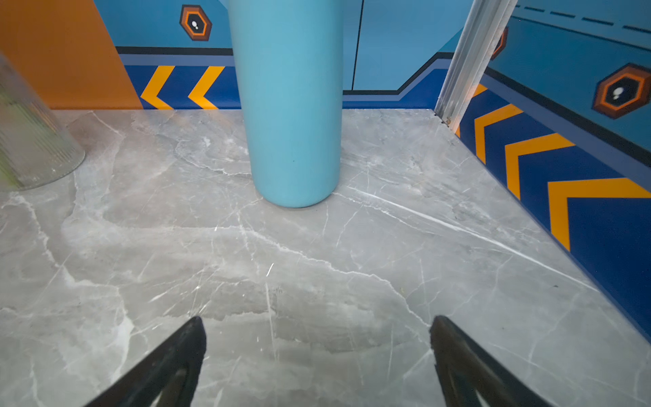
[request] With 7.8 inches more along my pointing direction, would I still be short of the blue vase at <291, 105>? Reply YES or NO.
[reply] NO
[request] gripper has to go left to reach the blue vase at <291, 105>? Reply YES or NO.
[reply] YES
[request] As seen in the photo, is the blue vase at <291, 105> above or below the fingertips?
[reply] above
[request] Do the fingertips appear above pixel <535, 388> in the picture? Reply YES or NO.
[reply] YES
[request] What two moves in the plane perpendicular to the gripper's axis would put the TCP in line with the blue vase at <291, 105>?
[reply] 0.7 inches left, 2.6 inches up
